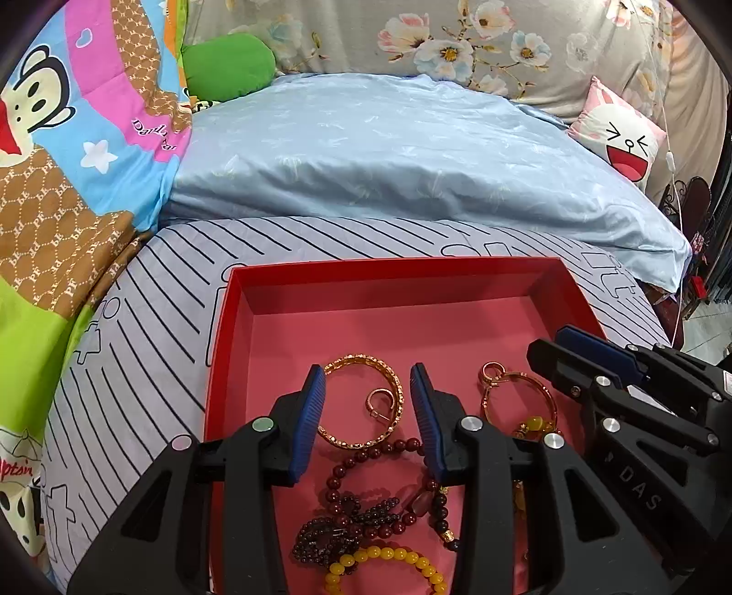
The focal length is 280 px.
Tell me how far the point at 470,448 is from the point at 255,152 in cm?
38.0

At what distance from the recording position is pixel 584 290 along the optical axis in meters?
0.24

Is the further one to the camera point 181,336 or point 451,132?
point 451,132

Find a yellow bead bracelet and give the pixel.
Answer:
[389, 561]

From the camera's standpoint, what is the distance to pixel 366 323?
0.654 ft

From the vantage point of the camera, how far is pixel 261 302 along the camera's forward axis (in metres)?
0.19

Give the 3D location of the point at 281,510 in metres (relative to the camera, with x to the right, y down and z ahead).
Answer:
(-0.046, 0.116, 0.117)

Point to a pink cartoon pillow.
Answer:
[618,133]

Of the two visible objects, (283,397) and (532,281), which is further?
(532,281)

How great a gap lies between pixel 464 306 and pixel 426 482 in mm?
134

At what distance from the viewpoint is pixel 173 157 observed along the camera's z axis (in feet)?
0.98

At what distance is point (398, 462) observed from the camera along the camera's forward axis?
140 millimetres

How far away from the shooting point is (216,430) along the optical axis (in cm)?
11.0

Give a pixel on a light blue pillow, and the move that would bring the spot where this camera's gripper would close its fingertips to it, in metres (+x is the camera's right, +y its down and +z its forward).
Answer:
(389,160), offset (0.028, -0.199, 0.179)

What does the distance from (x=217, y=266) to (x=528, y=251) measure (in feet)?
1.04

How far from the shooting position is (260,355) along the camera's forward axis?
17.8 centimetres

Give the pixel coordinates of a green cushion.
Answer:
[229, 64]

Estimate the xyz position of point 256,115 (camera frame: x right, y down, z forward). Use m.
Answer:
(-0.223, -0.371, 0.453)

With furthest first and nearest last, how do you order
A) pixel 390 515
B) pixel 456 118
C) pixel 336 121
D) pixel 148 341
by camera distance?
pixel 456 118 > pixel 336 121 > pixel 148 341 > pixel 390 515

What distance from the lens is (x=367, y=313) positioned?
0.671 feet

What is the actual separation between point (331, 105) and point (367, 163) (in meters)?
0.33

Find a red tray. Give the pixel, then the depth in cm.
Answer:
(394, 268), 18.3 cm

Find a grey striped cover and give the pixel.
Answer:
(151, 348)
